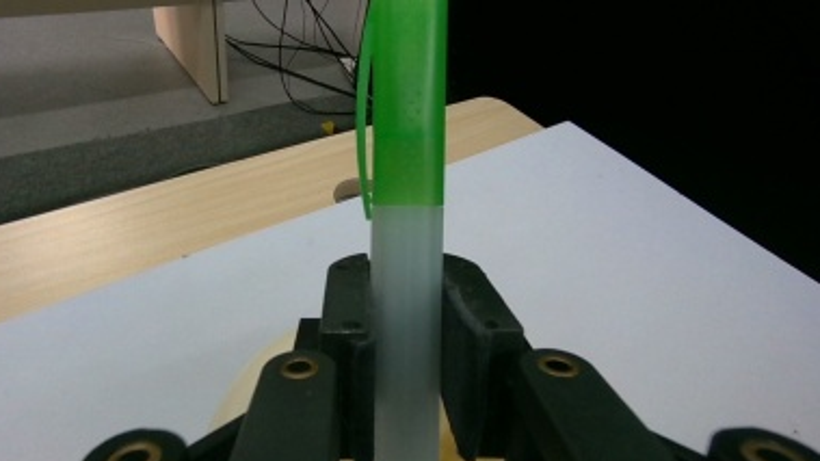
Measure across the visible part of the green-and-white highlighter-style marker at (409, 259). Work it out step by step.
Real span ≈ 1.4 cm
Edges: (370, 259), (442, 260)
Span in pixels = √((442 - 370)² + (260 - 259)²) = 72 px
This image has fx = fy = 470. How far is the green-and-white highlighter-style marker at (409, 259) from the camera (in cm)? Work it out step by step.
Distance from the camera = focal length · real span / span in pixels = 470 · 1.4 / 72 = 9.1 cm
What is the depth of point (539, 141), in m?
0.440
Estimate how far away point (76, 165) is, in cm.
131.7
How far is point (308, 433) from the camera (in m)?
0.057
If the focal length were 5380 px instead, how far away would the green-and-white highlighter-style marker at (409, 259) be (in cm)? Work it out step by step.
Distance from the camera = focal length · real span / span in pixels = 5380 · 1.4 / 72 = 104.6 cm
